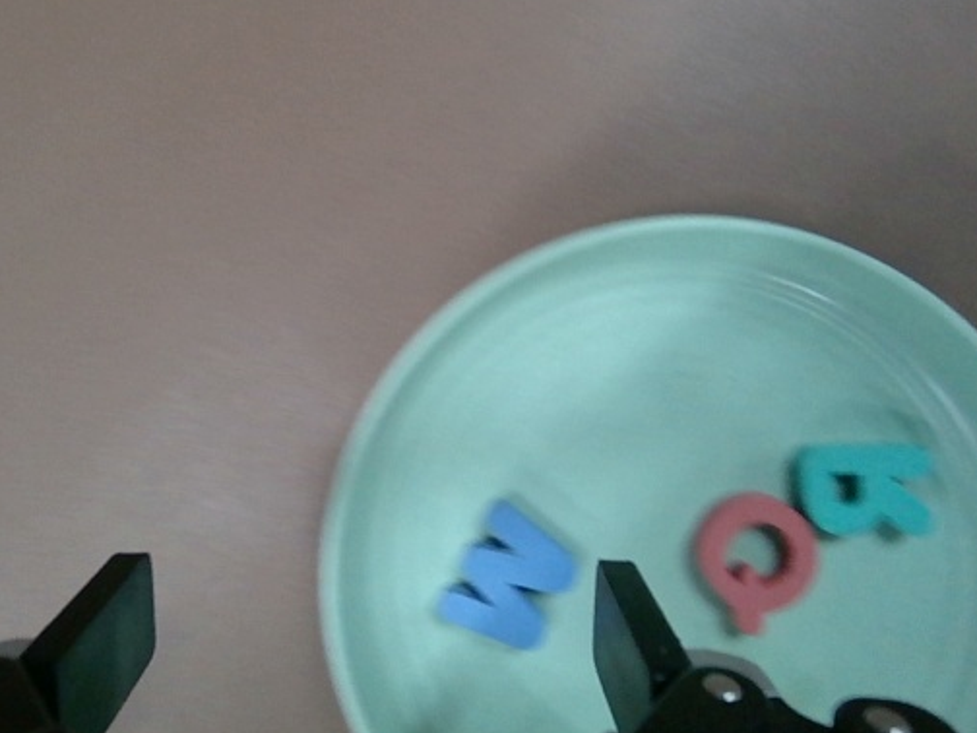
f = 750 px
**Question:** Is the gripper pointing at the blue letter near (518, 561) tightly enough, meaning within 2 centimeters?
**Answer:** no

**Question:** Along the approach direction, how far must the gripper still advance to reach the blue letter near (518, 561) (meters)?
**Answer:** 0.056 meters

